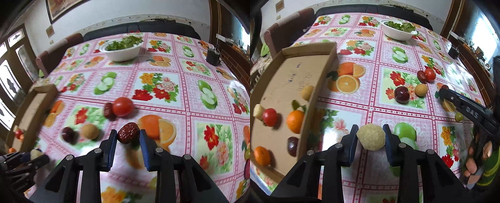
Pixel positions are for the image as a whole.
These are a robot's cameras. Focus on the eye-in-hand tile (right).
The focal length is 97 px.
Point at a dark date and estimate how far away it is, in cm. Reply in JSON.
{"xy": [292, 145], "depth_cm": 8.5}
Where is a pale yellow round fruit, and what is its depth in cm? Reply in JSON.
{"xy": [371, 137], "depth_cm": 9.3}
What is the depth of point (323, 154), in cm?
7.0
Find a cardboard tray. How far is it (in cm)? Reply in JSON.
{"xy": [318, 84], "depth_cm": 13.3}
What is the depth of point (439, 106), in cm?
17.2
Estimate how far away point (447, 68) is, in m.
0.258
